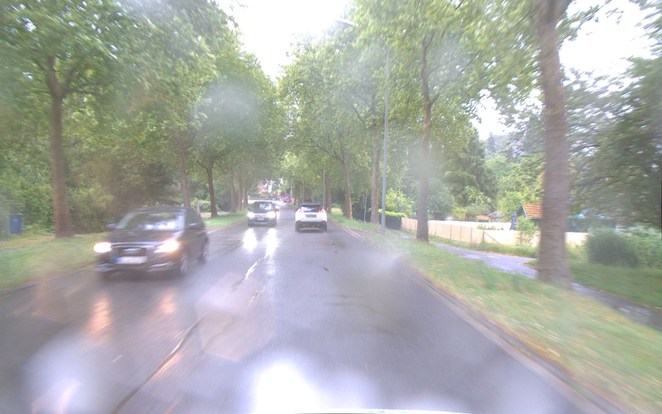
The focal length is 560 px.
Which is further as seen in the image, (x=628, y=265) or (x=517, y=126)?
(x=628, y=265)

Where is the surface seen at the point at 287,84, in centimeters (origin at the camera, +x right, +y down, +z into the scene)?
(-342, -795, 3892)

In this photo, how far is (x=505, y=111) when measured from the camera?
26.4 meters

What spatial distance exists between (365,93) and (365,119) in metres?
5.84

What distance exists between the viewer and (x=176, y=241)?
1181 centimetres

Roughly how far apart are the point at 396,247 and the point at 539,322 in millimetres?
11123

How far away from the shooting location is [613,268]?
24.1 meters

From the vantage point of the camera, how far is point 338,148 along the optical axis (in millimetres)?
52458

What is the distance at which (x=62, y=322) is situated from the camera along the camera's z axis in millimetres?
7187

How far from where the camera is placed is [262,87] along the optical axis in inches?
1596

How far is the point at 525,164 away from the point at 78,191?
123 feet

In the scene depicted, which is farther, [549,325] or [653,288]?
[653,288]

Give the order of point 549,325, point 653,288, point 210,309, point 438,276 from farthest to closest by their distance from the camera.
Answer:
point 653,288, point 438,276, point 210,309, point 549,325

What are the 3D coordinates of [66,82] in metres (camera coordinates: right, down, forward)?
(-9.94, -4.24, 20.46)

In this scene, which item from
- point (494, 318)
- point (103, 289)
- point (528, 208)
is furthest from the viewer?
point (528, 208)

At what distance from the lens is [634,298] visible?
17.3m

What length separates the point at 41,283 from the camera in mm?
10612

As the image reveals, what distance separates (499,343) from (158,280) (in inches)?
297

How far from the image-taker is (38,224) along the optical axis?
120 ft

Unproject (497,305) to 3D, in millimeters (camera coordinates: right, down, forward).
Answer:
(2308, 1395, 7990)

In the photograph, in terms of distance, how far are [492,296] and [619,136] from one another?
481 inches

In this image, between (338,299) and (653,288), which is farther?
(653,288)

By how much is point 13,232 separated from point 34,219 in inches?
190
